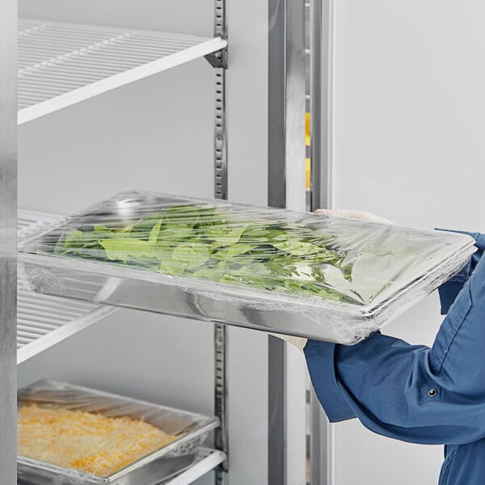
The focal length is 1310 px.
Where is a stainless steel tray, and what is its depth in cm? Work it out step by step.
Position in the image: (246, 298)
Endpoints: (19, 259), (459, 269)
Size in pixels = √((459 - 19)² + (269 - 259)²) = 440 px
Real size ≈ 49.7 cm
Depth = focal length × real size / size in pixels = 1310 × 49.7 / 440 = 148.0 cm
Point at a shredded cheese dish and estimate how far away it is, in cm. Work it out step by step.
Position in the image: (86, 440)
Endpoints: (19, 432), (173, 440)
Size in pixels = √((173 - 19)² + (440 - 432)²) = 154 px
Real size ≈ 21.5 cm
Depth = focal length × real size / size in pixels = 1310 × 21.5 / 154 = 182.9 cm
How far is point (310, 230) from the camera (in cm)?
161.8
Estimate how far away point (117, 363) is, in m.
1.996
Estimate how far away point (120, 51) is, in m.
1.760
